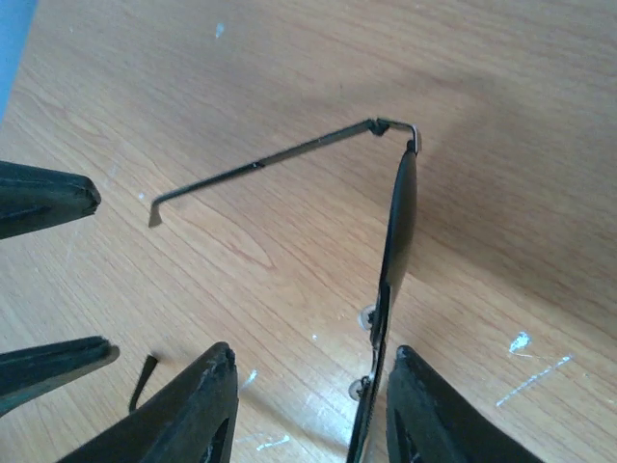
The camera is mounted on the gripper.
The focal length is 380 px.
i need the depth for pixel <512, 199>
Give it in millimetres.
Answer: 131 mm
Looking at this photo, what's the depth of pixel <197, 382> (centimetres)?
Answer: 7 cm
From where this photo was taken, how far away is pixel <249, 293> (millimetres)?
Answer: 187 mm
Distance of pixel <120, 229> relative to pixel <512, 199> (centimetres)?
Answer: 22 cm
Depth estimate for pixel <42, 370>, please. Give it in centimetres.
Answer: 9 cm
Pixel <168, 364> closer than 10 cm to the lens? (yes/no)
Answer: No
